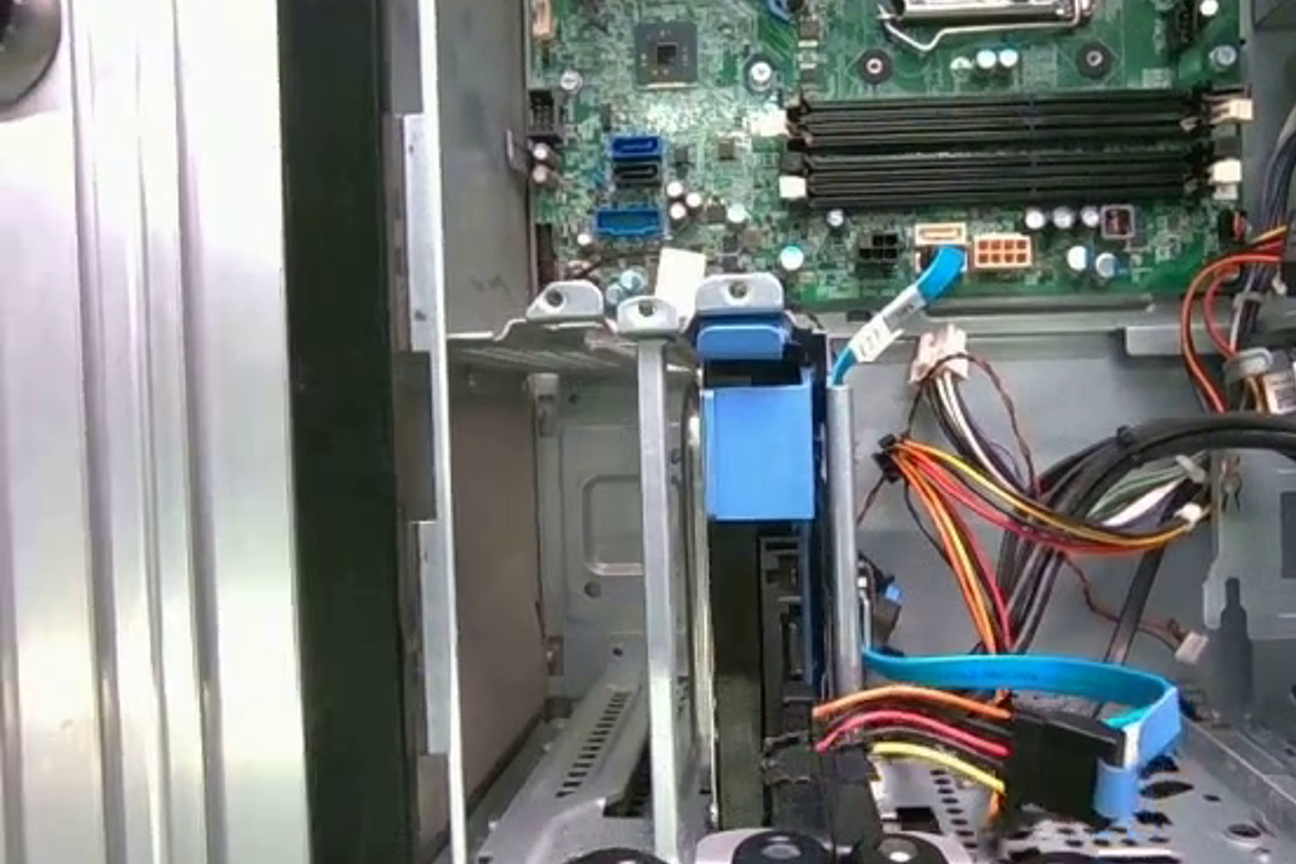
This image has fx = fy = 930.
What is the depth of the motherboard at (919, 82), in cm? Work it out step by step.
Actual size ≈ 24.7 cm
Edge pixels: (529, 82), (1238, 82)
Apparent size = 1238 - 529 = 709 px
Distance = focal length × actual size / apparent size = 930 × 24.7 / 709 = 32.4 cm
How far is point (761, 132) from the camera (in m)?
0.322
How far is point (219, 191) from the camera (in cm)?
35.0
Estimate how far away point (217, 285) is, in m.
0.351
